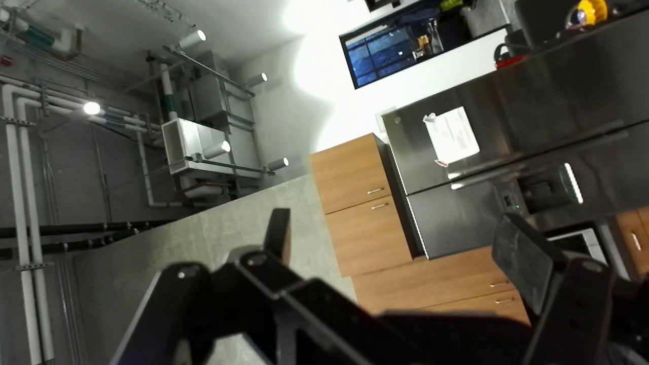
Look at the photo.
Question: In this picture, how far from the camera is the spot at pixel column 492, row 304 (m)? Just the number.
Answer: 1.955

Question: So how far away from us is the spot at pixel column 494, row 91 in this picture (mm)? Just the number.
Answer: 1782

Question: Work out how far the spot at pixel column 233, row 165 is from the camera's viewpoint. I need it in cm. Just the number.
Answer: 442.8

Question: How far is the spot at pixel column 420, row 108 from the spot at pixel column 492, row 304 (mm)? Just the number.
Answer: 1098

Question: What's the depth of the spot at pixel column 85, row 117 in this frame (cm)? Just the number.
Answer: 360.2

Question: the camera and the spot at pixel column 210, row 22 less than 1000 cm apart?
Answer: Yes

